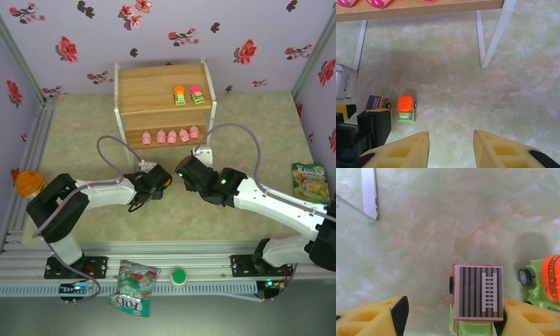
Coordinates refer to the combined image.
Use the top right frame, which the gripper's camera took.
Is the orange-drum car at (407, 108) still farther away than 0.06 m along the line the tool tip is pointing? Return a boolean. True
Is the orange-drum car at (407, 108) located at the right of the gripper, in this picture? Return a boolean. False
